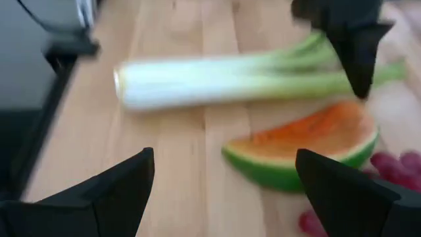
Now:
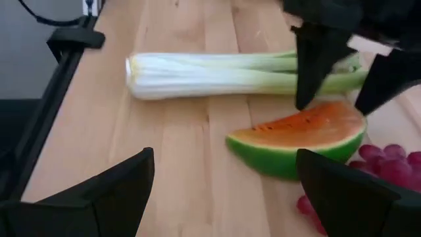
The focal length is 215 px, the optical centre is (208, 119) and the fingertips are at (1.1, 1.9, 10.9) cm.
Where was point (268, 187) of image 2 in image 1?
[268, 203]
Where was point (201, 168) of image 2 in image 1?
[196, 183]
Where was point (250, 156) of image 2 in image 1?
[247, 169]
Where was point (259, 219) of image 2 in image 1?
out of view
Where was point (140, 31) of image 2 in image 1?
[136, 35]
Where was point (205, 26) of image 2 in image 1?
[203, 27]
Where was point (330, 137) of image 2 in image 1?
[337, 145]
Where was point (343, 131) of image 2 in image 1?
[352, 137]
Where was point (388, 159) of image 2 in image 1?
[405, 170]
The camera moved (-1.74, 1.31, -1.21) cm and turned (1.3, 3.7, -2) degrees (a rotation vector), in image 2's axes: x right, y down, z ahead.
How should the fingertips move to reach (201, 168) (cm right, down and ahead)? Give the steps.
In image 1: (196, 183)
Lens distortion: small
With the camera's turn undone = (196, 183) rotated by (-1.3, -3.7, 2) degrees = (180, 188)
Parallax in x = 180 - 201 = -21 px
Pixels from centre = 180 - 208 = -28 px
Depth = (focal length * move right - pixels from centre * move ahead) / parallax = (215 * (-1.74) - (-28) * (-1.21)) / (-21) = (-374.1 - 33.88) / (-21) = -407.98 / (-21) = 19.4 cm
Right of the camera = (x - centre x) * depth / focal length = (201 - 208) * 19.4 / 215 = -0.6 cm
Down from the camera = (y - centre y) * depth / focal length = (168 - 119) * 19.4 / 215 = 4.4 cm
From the fingertips = (right, down, depth) - fingertips = (-0.6, 4.4, 19.4) - (1.1, 1.9, 10.9) = (-1.7, 2.5, 8.5) cm
Would the fingertips close on that exact spot? no
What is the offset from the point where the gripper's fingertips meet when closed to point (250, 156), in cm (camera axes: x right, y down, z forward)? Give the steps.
In image 1: (247, 169)
Lens distortion: small
With the camera's turn undone = (247, 169) rotated by (-1.3, -3.7, 2) degrees = (231, 175)
Parallax in x = 231 - 250 = -19 px
Pixels from centre = 231 - 208 = 23 px
Depth = (focal length * move right - pixels from centre * move ahead) / parallax = (215 * (-1.74) - 23 * (-1.21)) / (-19) = (-374.1 - (-27.83)) / (-19) = -346.27 / (-19) = 18.2 cm
Right of the camera = (x - centre x) * depth / focal length = (250 - 208) * 18.2 / 215 = 3.6 cm
Down from the camera = (y - centre y) * depth / focal length = (156 - 119) * 18.2 / 215 = 3.1 cm
From the fingertips = (right, down, depth) - fingertips = (3.6, 3.1, 18.2) - (1.1, 1.9, 10.9) = (2.5, 1.2, 7.3) cm
Would the fingertips close on that exact spot? no
